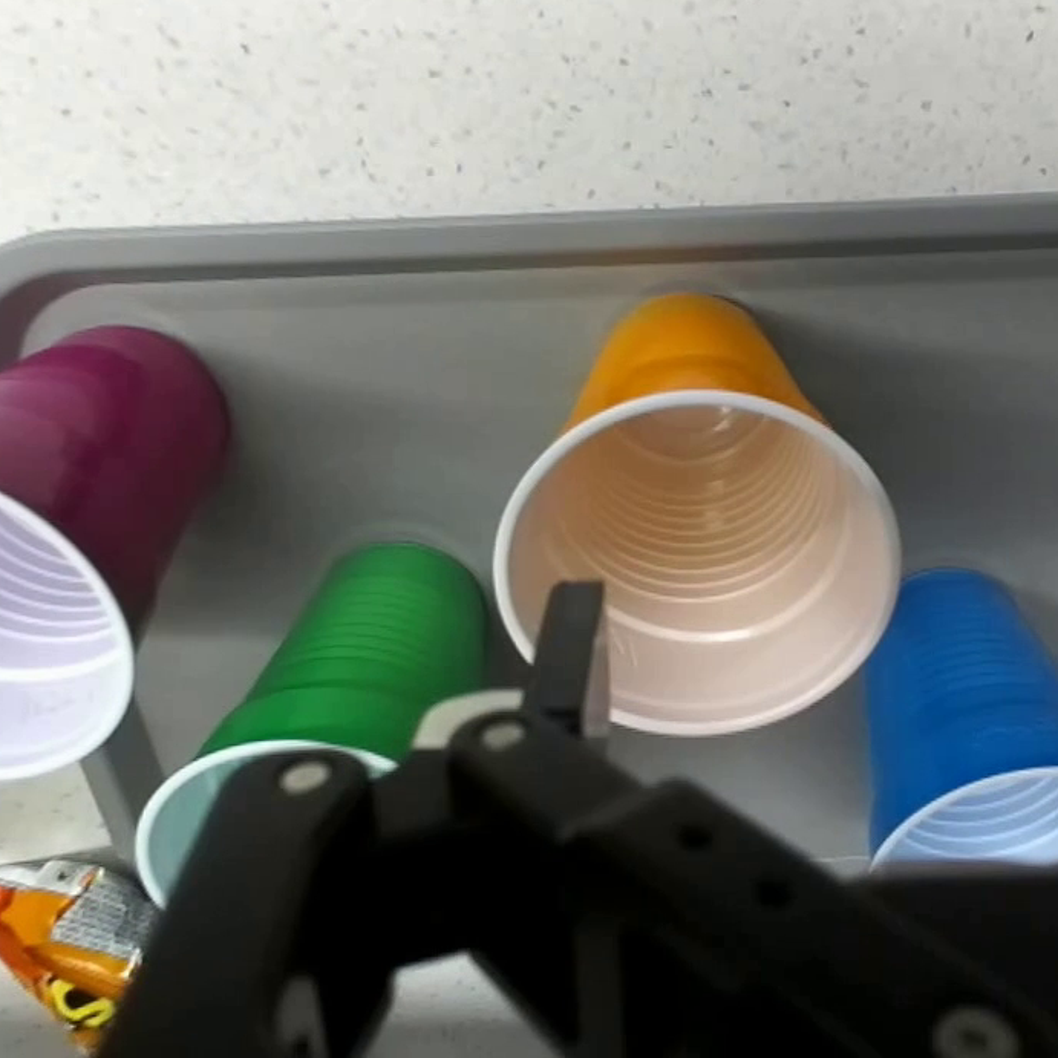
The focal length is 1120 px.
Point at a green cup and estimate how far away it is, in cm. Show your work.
Position in the image: (377, 654)
Opposite edges: (139, 870), (468, 569)
Apparent span = sqrt((468 - 139)^2 + (870 - 569)^2) = 446 px
Actual span ≈ 13.8 cm
Distance from the camera = focal length * actual span / apparent span = 1120 * 13.8 / 446 = 34.7 cm
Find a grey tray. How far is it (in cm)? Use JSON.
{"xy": [1025, 336], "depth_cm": 35.7}
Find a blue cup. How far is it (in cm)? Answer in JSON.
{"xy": [1003, 777], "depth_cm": 29.1}
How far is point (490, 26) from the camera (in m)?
0.308
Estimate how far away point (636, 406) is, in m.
0.235
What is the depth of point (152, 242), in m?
0.323
